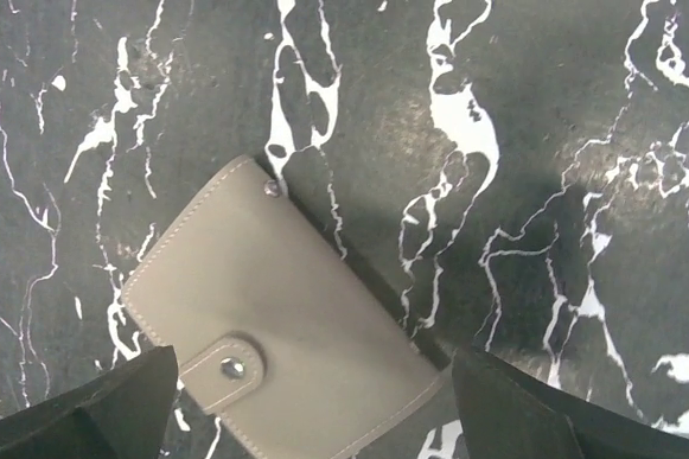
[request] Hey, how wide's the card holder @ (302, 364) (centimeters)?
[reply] 10.4 centimeters.
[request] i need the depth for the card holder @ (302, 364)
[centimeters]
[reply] 18.2 centimeters.
